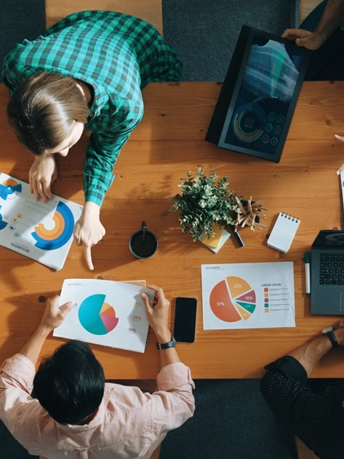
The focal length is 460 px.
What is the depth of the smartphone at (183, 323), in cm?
149.6
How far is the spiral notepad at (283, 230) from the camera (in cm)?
151.0
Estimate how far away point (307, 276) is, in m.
1.506
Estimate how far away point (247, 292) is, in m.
1.507
